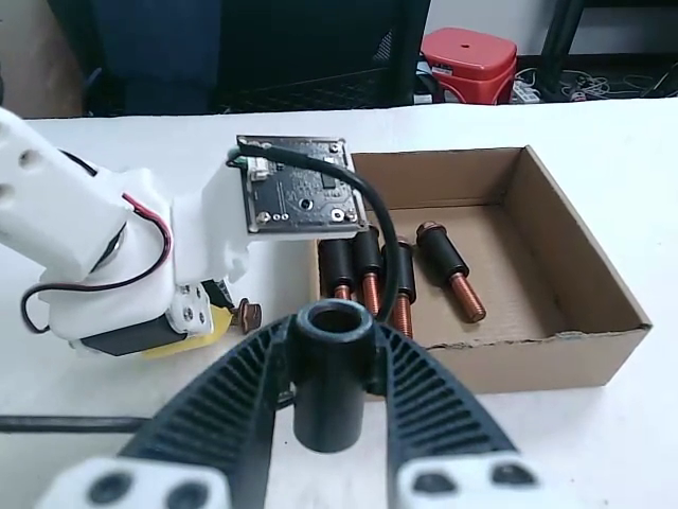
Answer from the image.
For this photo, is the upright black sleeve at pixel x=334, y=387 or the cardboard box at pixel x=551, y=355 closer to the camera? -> upright black sleeve
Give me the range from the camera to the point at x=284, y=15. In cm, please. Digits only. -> 56.7
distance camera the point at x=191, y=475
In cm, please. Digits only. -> 7.4
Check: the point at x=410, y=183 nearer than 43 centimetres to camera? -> Yes.
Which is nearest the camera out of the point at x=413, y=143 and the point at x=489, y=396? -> point at x=489, y=396
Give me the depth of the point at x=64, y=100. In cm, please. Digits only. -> 145.8
